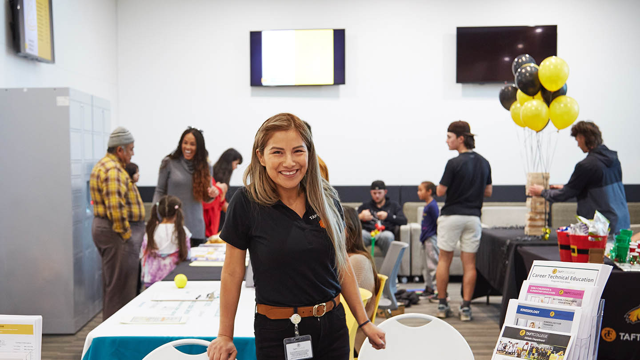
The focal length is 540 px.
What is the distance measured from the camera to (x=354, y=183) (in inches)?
269

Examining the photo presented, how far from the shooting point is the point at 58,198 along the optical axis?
4.03 metres

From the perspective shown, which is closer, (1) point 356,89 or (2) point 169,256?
(2) point 169,256

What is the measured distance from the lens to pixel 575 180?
11.7 feet

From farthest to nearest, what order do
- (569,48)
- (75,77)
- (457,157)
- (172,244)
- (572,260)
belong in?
1. (569,48)
2. (75,77)
3. (457,157)
4. (172,244)
5. (572,260)

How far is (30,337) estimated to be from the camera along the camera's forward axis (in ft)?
4.25

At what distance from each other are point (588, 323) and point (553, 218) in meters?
5.31

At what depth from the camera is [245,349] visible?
1859 millimetres

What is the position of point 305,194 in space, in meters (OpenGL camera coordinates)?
(-0.04, -0.04, -1.66)

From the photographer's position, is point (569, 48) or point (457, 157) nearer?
point (457, 157)

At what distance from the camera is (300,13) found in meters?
6.68

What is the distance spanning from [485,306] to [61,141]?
379 cm

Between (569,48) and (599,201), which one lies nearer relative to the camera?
(599,201)

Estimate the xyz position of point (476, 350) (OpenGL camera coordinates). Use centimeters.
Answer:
(104, -114, -361)

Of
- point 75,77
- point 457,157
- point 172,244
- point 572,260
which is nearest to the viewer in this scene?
point 572,260

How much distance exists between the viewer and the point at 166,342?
6.06ft

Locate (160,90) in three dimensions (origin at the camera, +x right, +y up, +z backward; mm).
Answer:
(-1994, 1112, -6758)

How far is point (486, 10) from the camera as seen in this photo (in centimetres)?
663

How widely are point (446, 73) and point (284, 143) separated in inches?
218

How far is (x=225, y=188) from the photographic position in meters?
5.08

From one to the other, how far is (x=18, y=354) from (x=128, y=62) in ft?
19.7

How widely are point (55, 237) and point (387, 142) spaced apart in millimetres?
4022

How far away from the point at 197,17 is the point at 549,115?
4427 mm
